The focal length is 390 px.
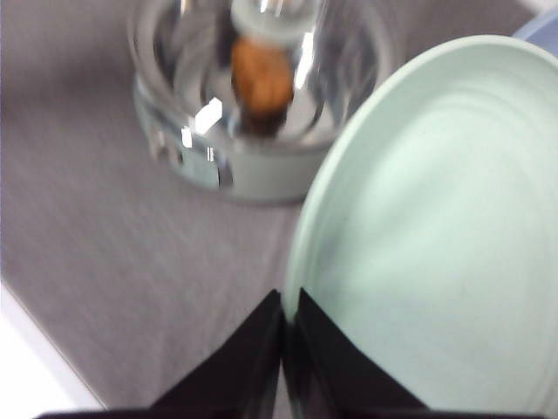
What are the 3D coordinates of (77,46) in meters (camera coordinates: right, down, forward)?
(-0.246, -0.189, 0.465)

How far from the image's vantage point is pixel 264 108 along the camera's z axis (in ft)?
1.27

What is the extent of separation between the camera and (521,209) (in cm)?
18.4

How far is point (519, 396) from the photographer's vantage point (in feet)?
0.61

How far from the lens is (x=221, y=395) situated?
7.0 cm

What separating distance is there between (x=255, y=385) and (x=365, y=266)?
0.09m

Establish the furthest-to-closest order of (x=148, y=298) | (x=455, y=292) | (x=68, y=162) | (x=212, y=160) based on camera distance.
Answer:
(x=68, y=162) → (x=148, y=298) → (x=212, y=160) → (x=455, y=292)

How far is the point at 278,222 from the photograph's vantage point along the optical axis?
1.404ft

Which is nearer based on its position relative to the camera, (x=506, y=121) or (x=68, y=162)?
(x=506, y=121)

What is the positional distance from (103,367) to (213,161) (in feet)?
0.69

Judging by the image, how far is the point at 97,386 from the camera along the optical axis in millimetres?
352

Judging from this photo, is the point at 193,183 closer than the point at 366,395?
No

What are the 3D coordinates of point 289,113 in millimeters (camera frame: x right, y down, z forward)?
(3, -106, 444)

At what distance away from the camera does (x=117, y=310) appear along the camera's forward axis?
375mm

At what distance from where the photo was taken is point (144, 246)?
15.70 inches

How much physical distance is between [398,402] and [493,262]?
0.437 ft

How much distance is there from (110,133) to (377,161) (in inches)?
14.62

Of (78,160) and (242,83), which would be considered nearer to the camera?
(242,83)

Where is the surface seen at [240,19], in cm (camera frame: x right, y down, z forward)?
(-3.7, -14.9, 31.3)

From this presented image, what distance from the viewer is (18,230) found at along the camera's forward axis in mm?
386

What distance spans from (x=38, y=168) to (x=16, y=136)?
4.5 cm

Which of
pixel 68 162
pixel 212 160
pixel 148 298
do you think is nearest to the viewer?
pixel 212 160

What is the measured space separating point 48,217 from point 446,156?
1.253 ft
